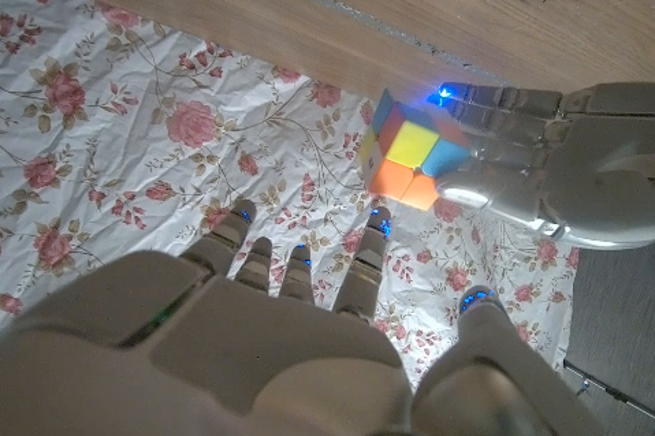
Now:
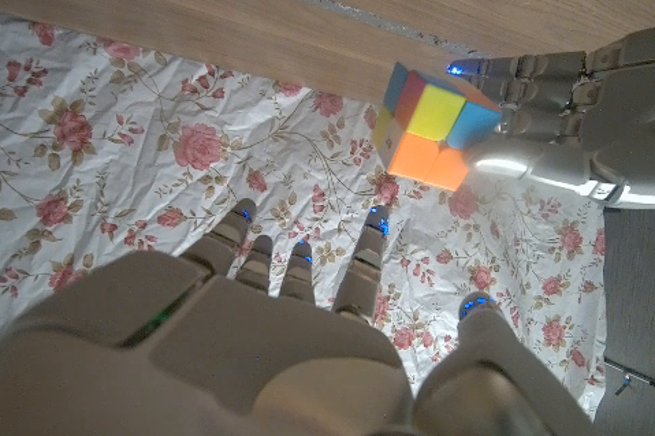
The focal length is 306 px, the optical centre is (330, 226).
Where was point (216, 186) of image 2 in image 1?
[207, 165]
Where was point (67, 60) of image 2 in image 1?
[63, 21]
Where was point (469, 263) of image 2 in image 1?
[448, 264]
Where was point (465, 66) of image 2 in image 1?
[454, 89]
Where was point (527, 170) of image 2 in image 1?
[487, 202]
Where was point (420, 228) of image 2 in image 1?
[404, 227]
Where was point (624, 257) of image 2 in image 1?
[598, 271]
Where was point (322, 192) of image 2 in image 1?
[311, 181]
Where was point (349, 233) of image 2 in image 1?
[335, 224]
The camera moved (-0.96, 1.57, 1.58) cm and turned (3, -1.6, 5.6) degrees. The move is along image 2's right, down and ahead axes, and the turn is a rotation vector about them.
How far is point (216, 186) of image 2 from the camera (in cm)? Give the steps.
Match in image 1: (207, 165)
Lens distortion: small
Corrected for the turn = (207, 165) rotated by (-3, 1.6, -5.6) degrees = (213, 194)
Shift in y = 194 - 186 = 8 px, too small to triangulate
Estimated depth ≈ 57.5 cm
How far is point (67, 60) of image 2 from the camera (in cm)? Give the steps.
Match in image 1: (63, 21)
Lens distortion: small, but non-square pixels can throw off triangulation
Estimated depth ≈ 48.8 cm
